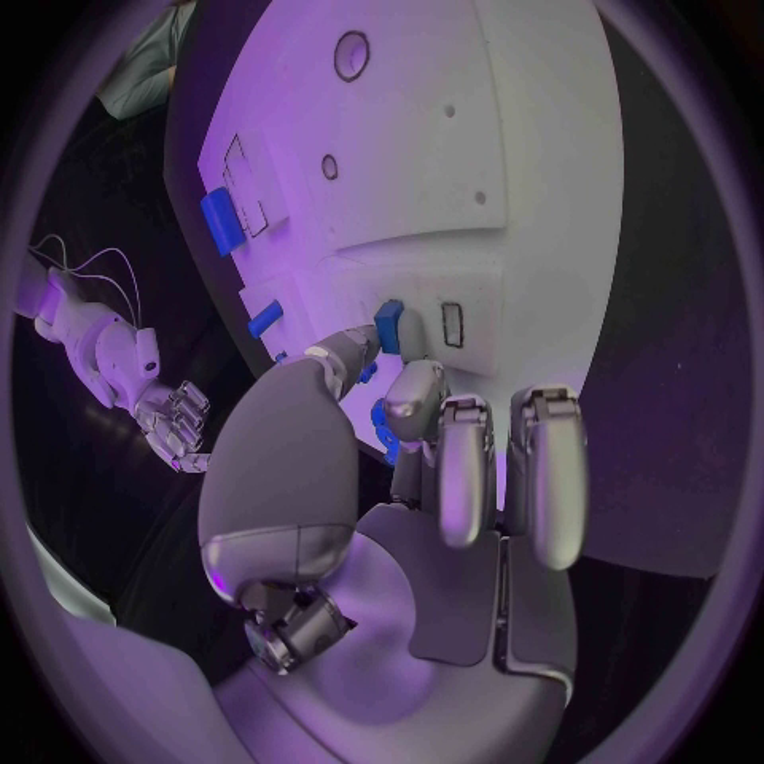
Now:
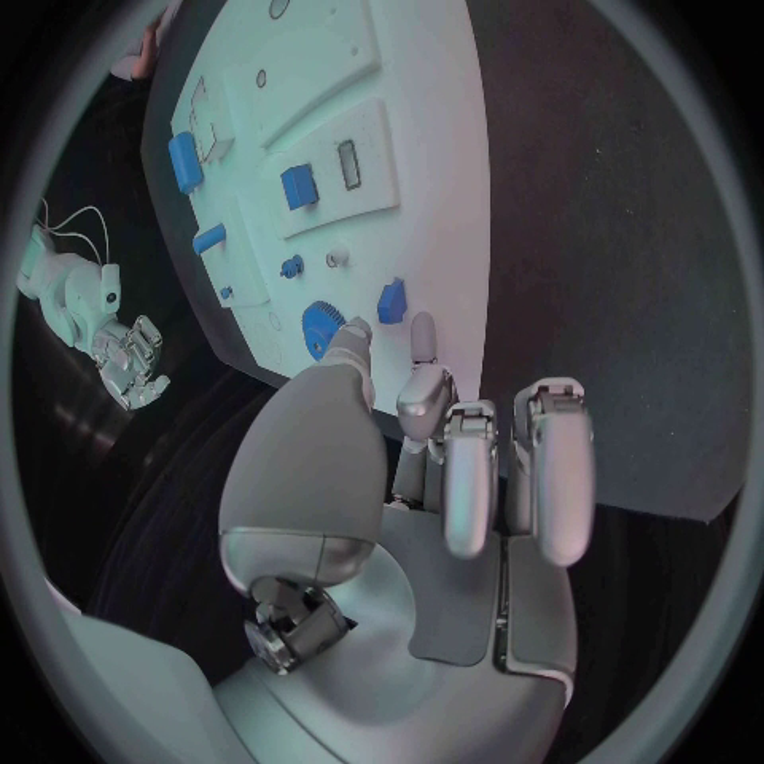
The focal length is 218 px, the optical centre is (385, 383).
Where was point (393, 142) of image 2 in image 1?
[507, 312]
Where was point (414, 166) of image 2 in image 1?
[523, 341]
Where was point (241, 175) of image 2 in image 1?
[300, 260]
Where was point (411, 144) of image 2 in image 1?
[525, 320]
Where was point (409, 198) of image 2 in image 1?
[510, 365]
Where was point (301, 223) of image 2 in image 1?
hidden
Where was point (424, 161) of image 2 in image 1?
[534, 340]
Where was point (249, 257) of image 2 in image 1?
[310, 339]
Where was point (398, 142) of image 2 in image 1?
[512, 314]
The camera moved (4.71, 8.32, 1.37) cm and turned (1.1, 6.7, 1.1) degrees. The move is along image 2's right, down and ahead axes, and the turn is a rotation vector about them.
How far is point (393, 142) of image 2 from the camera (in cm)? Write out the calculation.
Match in image 1: (507, 312)
Lens distortion: too large to triangulate
Estimated depth ≈ 9.7 cm
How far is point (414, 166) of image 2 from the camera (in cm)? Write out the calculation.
Match in image 1: (523, 341)
Lens distortion: too large to triangulate
Estimated depth ≈ 10.3 cm
